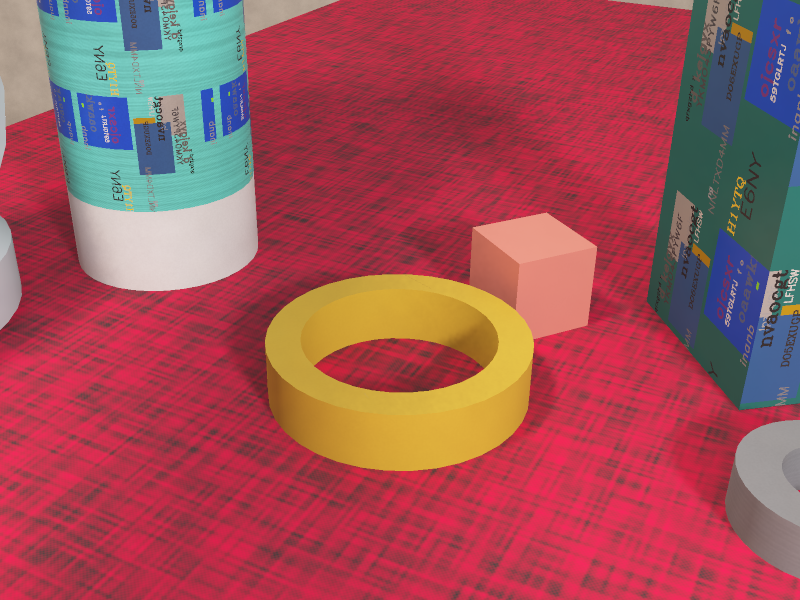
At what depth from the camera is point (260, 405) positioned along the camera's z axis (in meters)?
0.38

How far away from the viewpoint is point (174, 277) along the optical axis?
1.491 ft

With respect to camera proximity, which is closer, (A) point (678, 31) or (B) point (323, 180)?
(B) point (323, 180)

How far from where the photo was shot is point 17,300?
0.43 metres

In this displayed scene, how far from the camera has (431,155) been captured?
2.015ft

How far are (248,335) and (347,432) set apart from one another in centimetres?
9.9

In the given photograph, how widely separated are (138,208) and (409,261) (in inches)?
5.21

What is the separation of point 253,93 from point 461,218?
257mm

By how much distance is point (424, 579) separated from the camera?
0.984 feet

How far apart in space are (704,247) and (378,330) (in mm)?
138

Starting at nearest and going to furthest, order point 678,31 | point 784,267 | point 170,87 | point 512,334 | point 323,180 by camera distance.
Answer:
point 784,267 < point 512,334 < point 170,87 < point 323,180 < point 678,31

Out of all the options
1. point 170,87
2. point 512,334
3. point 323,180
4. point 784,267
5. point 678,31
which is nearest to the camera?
point 784,267

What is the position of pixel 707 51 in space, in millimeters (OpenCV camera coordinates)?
(118, -96, 379)

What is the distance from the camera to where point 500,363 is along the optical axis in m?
0.36

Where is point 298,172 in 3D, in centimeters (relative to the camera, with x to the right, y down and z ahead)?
(-6.0, -7.6, 58.6)

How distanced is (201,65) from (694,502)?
262 millimetres

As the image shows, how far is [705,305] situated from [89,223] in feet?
0.90

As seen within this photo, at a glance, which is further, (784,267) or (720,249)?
(720,249)

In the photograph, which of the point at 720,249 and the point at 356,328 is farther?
the point at 356,328

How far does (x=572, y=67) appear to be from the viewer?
79.1 centimetres

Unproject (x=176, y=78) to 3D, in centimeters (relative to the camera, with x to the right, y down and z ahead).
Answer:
(-9.4, -9.3, 41.2)

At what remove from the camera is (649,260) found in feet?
1.61

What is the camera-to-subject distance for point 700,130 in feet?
1.28
